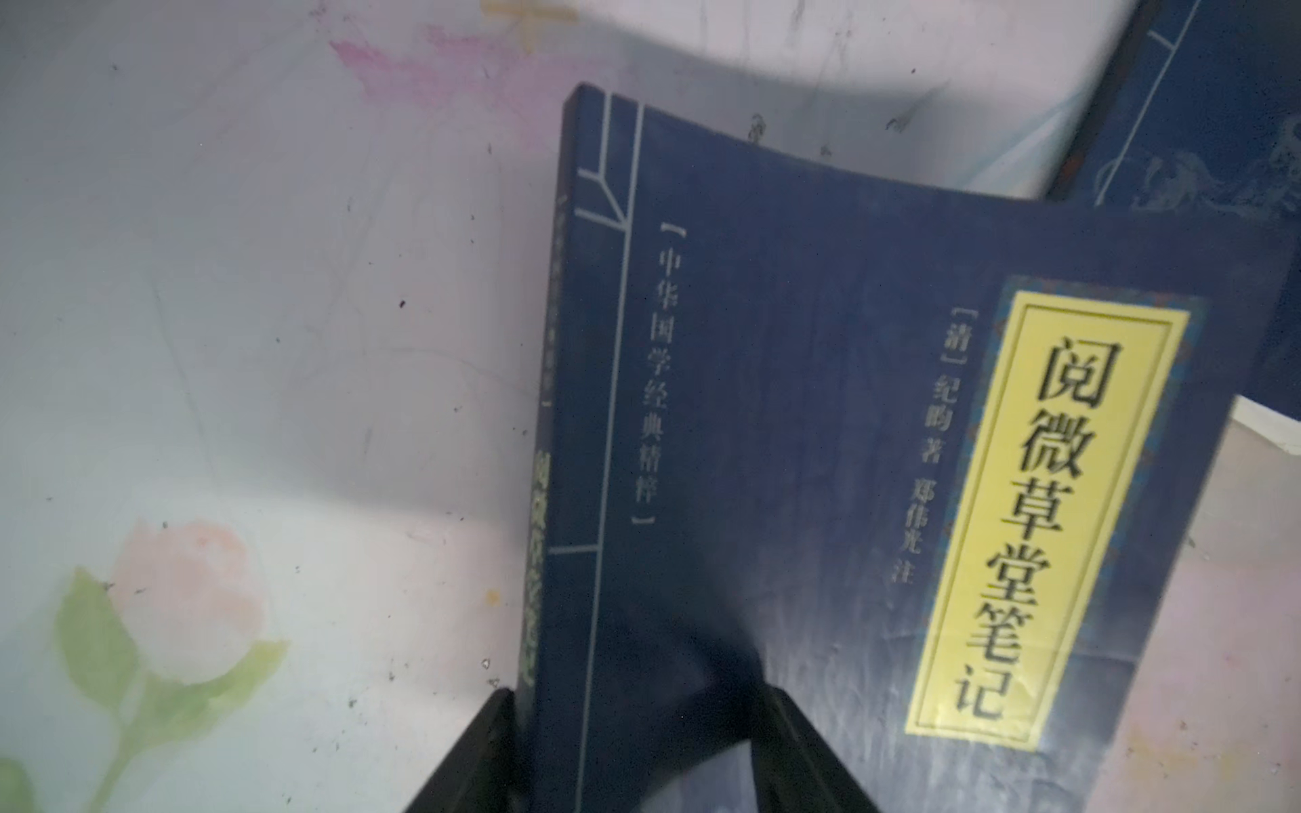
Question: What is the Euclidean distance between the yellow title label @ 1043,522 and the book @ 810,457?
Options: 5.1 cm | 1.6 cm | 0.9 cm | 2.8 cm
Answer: 5.1 cm

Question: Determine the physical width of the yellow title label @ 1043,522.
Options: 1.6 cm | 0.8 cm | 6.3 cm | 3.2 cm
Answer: 3.2 cm

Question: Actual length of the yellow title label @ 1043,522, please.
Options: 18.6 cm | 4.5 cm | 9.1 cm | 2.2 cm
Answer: 9.1 cm

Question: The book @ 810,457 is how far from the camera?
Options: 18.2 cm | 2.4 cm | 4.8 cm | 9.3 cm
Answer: 9.3 cm

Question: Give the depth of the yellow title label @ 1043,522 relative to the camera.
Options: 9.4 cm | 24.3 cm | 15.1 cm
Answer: 9.4 cm

